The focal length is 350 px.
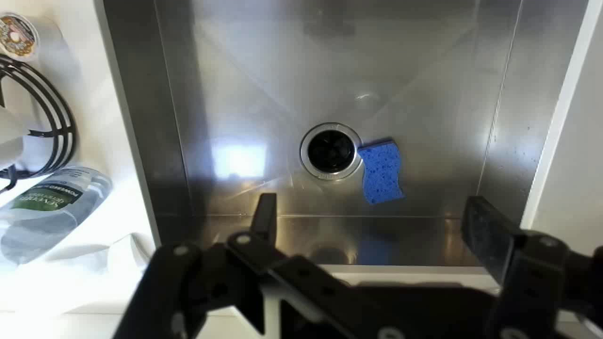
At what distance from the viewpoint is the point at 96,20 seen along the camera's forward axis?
0.397m

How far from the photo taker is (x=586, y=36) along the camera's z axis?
15.20 inches

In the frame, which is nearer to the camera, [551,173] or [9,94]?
[9,94]

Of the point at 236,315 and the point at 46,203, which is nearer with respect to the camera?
the point at 46,203

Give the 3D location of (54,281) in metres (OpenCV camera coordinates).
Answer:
(-0.406, 0.181, 0.562)

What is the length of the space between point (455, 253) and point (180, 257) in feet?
2.076

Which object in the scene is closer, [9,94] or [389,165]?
[9,94]

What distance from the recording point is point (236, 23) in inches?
21.84

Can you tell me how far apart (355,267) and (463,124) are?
31.6cm

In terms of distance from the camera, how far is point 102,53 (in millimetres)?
413

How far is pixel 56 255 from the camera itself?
544mm

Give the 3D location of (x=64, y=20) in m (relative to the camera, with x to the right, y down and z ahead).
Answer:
(-0.276, -0.173, 0.397)

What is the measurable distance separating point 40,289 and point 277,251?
0.653 metres

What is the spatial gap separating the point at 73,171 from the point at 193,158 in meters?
0.225

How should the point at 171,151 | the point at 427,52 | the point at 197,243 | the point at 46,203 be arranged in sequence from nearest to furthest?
the point at 46,203 → the point at 427,52 → the point at 171,151 → the point at 197,243

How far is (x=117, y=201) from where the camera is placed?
1.643ft

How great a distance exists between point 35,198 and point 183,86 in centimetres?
28.9

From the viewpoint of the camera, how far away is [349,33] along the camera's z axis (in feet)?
1.819

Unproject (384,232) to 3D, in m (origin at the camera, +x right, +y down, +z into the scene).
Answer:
(0.158, 0.122, 0.682)

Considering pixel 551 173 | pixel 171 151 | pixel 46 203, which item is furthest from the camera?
pixel 171 151

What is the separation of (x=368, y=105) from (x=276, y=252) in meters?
0.532

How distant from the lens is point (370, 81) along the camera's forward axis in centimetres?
58.8

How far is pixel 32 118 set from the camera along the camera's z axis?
433 mm
